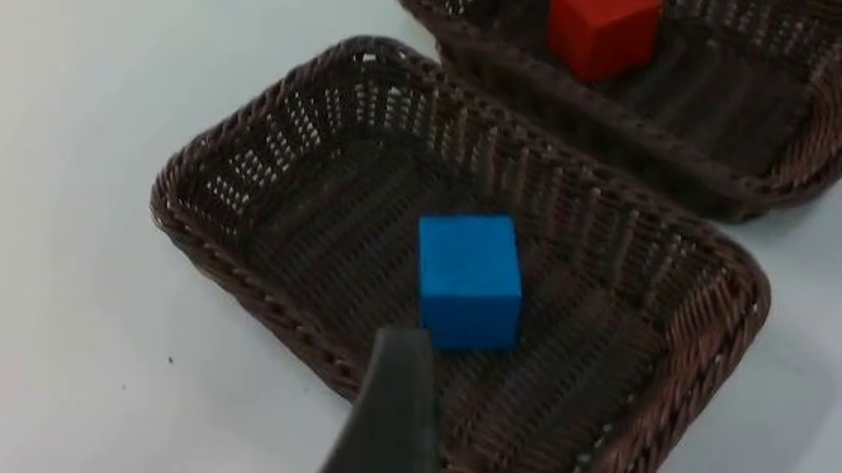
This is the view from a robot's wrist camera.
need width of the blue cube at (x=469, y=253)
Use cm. 4.9 centimetres
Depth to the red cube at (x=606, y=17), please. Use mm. 576 millimetres
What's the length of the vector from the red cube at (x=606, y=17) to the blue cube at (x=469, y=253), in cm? 20.1 centimetres
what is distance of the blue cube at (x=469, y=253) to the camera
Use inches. 18.3 inches
